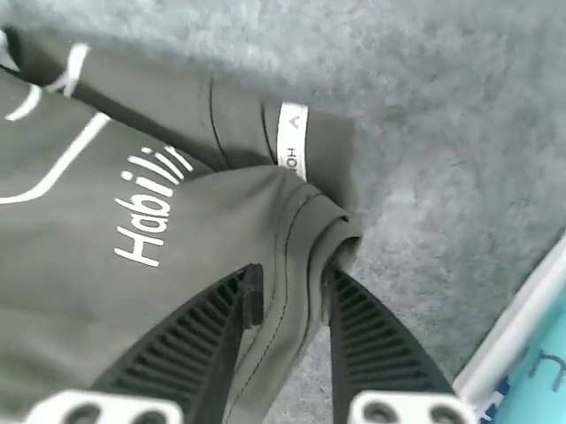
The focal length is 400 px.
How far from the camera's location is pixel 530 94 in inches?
6.42

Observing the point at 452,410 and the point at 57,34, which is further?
the point at 57,34

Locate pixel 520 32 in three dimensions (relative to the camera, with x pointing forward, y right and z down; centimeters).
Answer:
(15.6, 9.0, -7.1)

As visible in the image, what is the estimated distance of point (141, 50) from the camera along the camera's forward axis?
0.158 metres

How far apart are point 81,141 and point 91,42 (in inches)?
1.87

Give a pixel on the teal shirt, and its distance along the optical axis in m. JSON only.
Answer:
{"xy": [539, 354], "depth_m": 0.155}

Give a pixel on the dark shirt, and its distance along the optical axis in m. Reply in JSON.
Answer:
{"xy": [133, 222], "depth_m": 0.149}

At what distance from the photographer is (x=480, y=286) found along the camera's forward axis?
190 mm

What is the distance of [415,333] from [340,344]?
0.118 metres

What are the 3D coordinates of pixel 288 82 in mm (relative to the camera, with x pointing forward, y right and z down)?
(162, -1, -53)

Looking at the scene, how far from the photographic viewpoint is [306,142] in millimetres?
152

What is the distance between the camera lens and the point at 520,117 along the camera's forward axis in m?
0.166

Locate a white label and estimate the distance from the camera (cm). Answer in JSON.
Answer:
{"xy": [292, 136], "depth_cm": 15.0}

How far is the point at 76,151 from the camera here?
13.7 centimetres

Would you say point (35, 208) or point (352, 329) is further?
point (35, 208)

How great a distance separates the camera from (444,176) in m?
0.173

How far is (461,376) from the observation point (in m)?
0.206

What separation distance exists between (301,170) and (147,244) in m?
0.066

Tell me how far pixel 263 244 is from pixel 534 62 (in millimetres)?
130

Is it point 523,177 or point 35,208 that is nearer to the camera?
point 35,208
